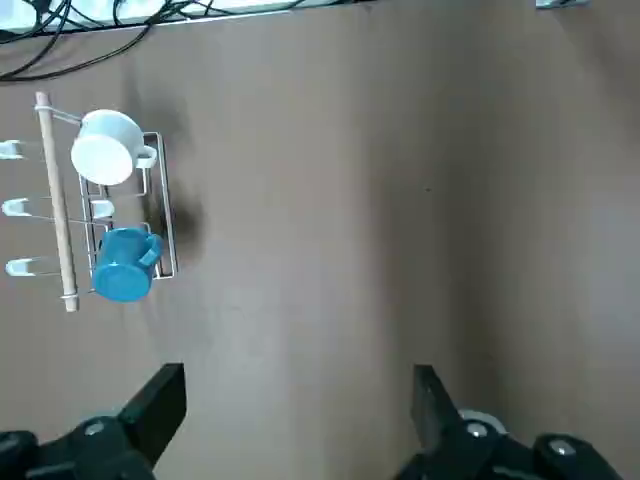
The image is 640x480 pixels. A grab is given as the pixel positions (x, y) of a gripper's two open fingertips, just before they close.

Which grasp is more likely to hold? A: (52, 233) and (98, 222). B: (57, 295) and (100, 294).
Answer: A

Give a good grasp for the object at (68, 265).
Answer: [[51, 217], [95, 217]]

